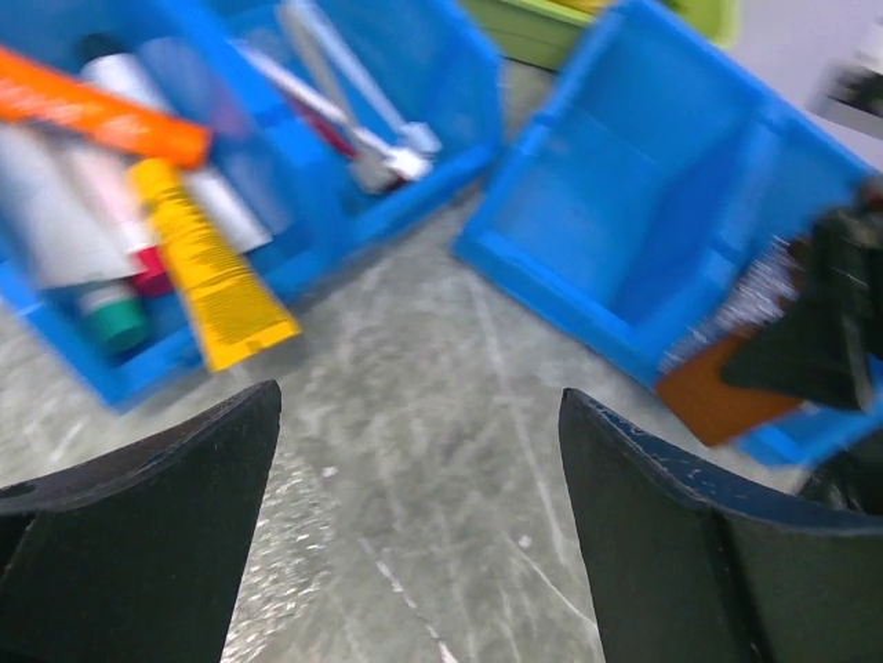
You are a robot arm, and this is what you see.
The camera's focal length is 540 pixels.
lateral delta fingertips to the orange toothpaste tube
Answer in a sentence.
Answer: Centering the tool tip on the orange toothpaste tube calls for a sideways translation of 8.8 inches left.
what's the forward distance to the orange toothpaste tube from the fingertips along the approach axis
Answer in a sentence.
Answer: The remaining forward travel before the fingers are even with the orange toothpaste tube is 8.4 inches.
